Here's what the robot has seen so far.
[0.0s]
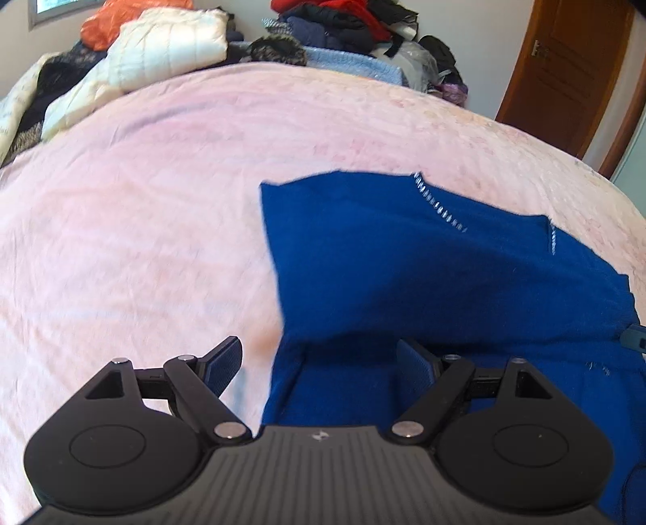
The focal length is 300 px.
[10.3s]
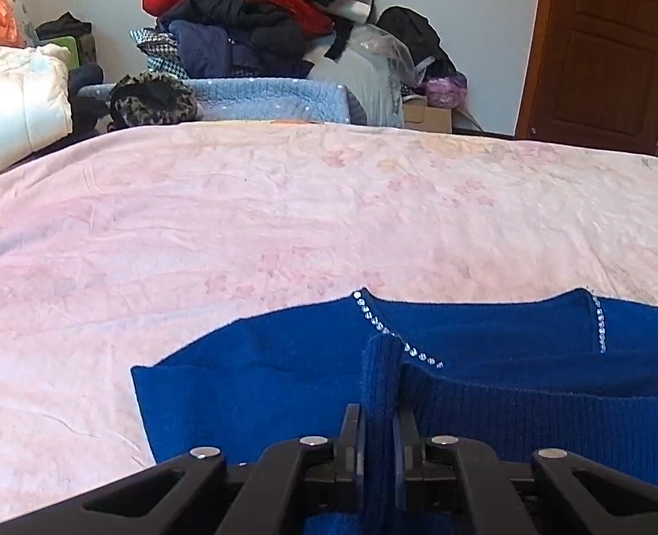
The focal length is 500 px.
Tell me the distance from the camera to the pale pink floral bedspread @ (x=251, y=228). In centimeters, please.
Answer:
45.6 centimeters
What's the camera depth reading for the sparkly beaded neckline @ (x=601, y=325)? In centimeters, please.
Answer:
34.5 centimeters
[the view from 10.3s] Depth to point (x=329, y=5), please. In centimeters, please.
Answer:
174.3 centimeters
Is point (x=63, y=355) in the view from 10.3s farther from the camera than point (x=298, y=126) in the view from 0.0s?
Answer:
no
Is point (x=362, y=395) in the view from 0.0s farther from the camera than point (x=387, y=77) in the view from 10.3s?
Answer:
no
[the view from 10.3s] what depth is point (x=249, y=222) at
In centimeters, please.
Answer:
46.6 centimeters
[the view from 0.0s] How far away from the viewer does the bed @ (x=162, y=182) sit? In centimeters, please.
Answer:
26.0 centimeters
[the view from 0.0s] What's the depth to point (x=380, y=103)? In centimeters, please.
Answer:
47.8 centimeters
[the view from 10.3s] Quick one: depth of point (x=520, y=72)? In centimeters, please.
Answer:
220.3 centimeters
